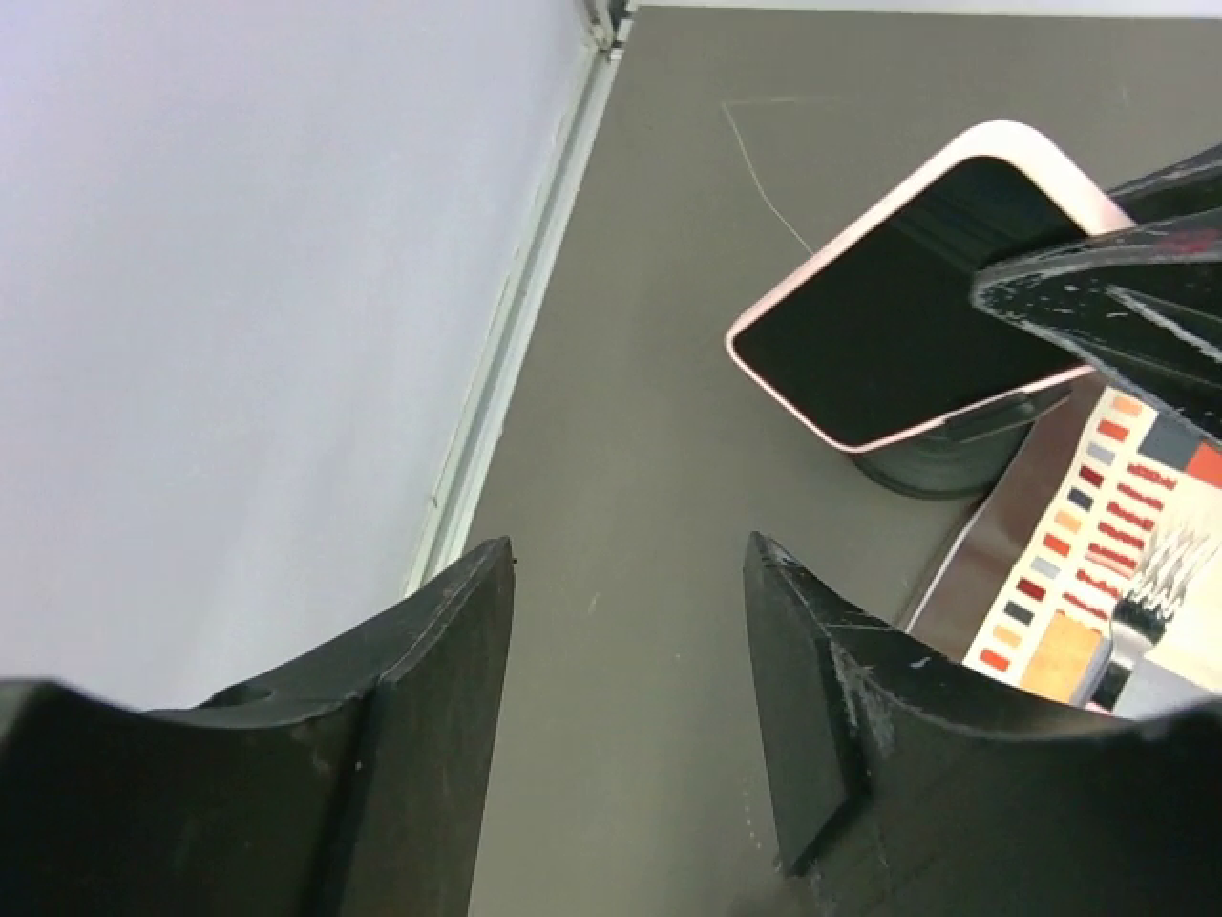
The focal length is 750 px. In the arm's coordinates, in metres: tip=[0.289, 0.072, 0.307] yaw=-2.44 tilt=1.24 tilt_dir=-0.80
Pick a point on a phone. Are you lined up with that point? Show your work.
Phone: at (871, 342)
Going straight down, the gripper lands at: (736, 676)
Error right in the image ≈ 0.065 m
Error up in the image ≈ 0.093 m
Image right, in the arm's axes = (cos(yaw), sin(yaw)) = (cos(-2.44), sin(-2.44)) = (-0.764, -0.645)
Image up, in the arm's axes = (-sin(yaw), cos(yaw)) = (0.645, -0.764)
Move = error right · image right + error up · image up = 0.065 · (-0.764, -0.645) + 0.093 · (0.645, -0.764) = (0.010, -0.113) m
Target = tip + move = (0.289, 0.072) + (0.010, -0.113) = (0.299, -0.041) m
Distance to move = √(0.010² + (-0.113)²) = 0.113 m
Lined up (within 0.02 m)? 0.113 ≥ 0.02, so no
